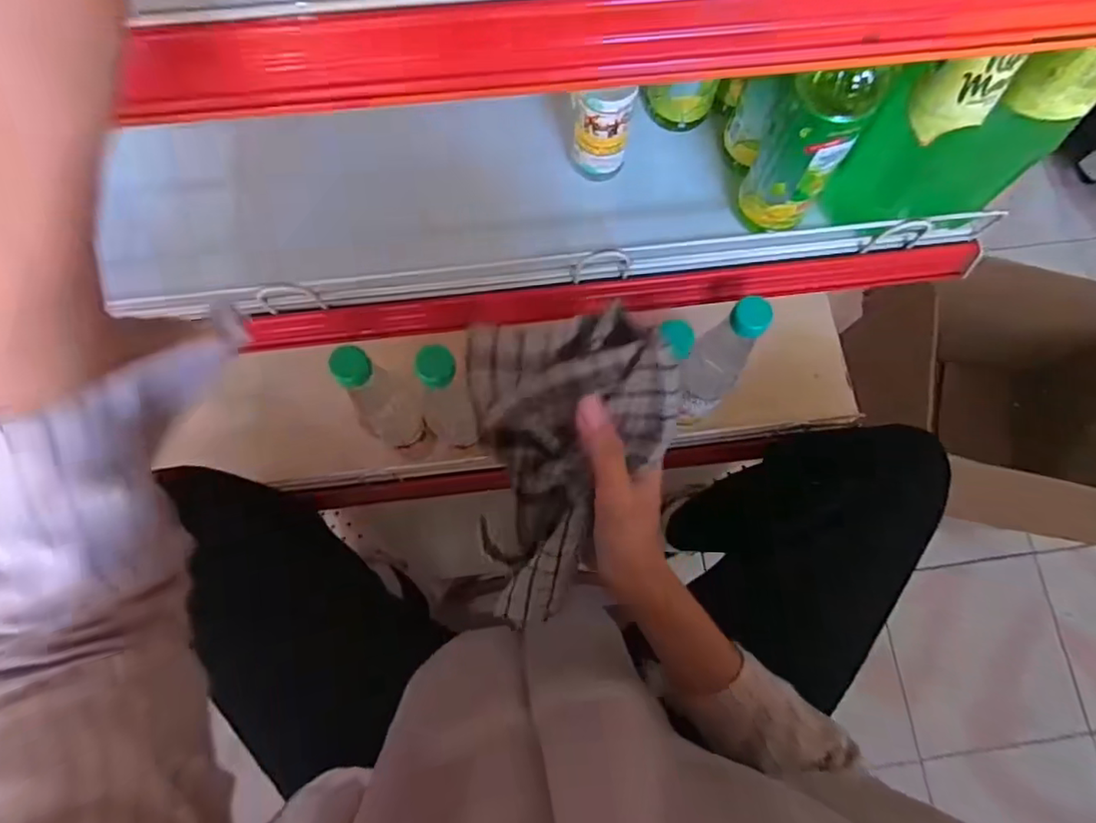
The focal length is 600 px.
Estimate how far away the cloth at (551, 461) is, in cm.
32.8
